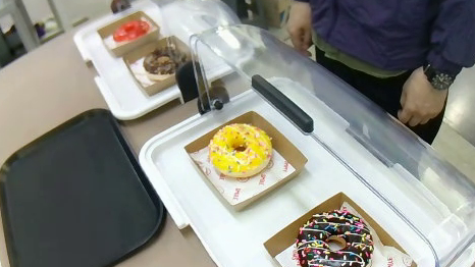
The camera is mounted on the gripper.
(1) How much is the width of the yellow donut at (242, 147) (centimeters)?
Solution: about 9.2 cm
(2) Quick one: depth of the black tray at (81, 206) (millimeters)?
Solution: about 545 mm
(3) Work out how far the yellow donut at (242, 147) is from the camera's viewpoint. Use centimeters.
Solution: about 55.2 cm
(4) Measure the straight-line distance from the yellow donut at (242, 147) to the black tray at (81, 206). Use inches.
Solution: about 10.8 in
